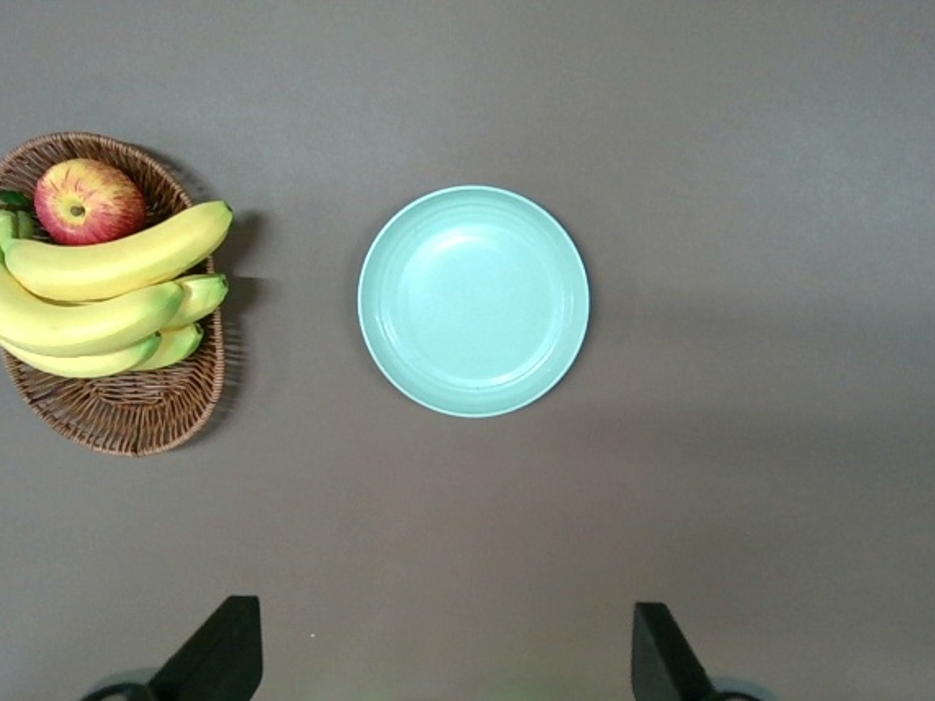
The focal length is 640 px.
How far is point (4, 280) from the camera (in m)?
0.49
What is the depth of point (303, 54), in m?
0.52
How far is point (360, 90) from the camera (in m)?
0.52
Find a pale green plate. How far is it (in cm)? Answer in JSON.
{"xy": [474, 299], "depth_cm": 56.2}
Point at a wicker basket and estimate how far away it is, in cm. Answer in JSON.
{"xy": [123, 419], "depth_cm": 59.5}
